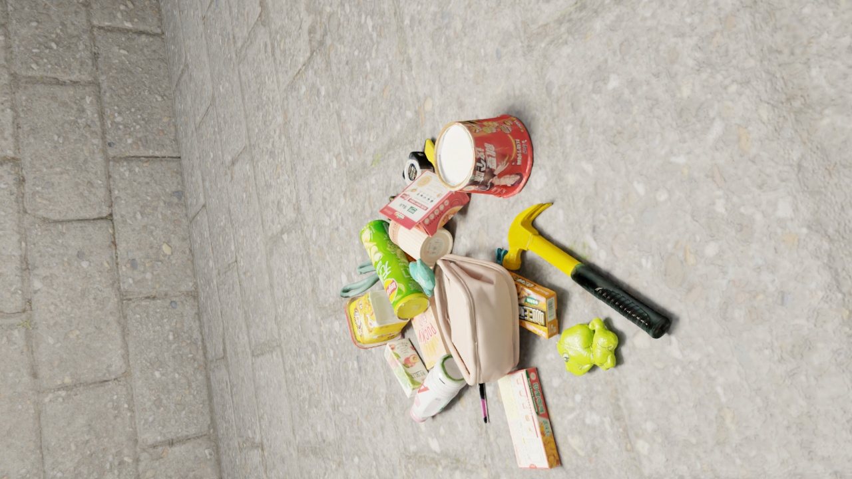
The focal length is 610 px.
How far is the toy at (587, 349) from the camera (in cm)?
87.6
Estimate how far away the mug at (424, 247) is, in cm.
117.8
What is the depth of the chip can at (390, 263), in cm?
122.7
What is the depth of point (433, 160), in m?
1.099
